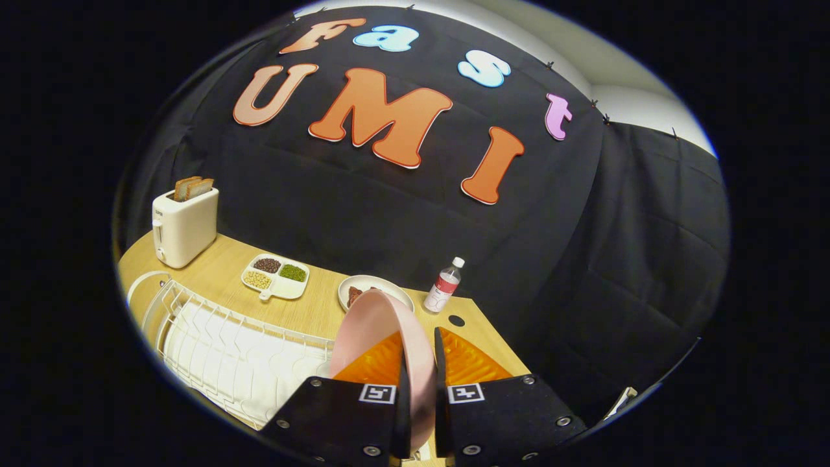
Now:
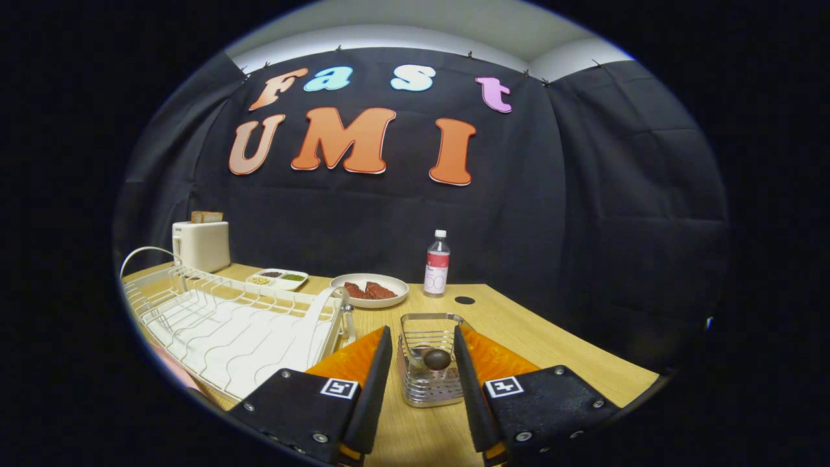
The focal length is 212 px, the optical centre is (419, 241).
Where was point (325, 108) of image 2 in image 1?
[372, 71]
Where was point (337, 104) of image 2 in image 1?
[387, 71]
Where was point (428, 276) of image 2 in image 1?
[433, 297]
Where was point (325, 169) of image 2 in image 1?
[349, 145]
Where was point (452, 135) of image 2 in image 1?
[500, 149]
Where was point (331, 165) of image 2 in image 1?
[357, 142]
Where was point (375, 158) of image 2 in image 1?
[412, 150]
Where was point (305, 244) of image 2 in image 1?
[303, 226]
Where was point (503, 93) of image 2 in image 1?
[565, 119]
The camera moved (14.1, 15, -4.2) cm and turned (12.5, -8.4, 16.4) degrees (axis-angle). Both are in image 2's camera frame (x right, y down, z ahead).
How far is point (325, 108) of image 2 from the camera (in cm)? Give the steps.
Match in image 1: (372, 71)
Lens distortion: too large to triangulate
Estimated depth ≈ 59.5 cm
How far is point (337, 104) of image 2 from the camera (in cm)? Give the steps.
Match in image 1: (387, 71)
Lens distortion: too large to triangulate
Estimated depth ≈ 60.1 cm
